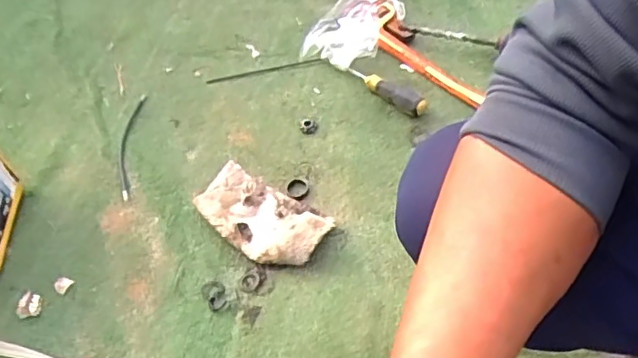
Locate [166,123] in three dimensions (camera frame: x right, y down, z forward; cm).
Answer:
(-24.0, -8.7, 90.6)

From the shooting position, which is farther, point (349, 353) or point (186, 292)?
point (186, 292)

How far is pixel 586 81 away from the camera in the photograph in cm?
28.2

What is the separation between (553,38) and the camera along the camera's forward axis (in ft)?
0.934

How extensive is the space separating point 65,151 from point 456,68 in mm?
619

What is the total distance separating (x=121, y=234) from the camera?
2.539 ft

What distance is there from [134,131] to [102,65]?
17.9 centimetres

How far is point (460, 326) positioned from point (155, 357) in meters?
0.496

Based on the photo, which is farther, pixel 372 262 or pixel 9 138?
pixel 9 138

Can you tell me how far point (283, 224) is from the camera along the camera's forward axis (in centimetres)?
73.6

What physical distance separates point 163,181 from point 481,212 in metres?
0.623

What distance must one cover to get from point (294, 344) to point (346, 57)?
18.70 inches

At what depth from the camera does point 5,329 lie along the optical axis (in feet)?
2.238

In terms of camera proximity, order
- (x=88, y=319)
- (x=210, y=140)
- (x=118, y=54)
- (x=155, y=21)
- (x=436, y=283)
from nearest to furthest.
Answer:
(x=436, y=283) → (x=88, y=319) → (x=210, y=140) → (x=118, y=54) → (x=155, y=21)

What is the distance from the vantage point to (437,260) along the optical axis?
28.8cm

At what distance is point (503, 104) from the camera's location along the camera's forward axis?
30.7 centimetres

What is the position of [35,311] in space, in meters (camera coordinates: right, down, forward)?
(-0.342, 0.160, 0.695)

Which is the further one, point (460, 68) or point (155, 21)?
point (155, 21)

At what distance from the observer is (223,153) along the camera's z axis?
86.0 centimetres

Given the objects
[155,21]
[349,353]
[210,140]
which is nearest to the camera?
[349,353]

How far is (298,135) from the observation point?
855mm

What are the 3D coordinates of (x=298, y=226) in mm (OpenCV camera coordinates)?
(-25, 58, 692)

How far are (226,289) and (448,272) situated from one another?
47.6 centimetres
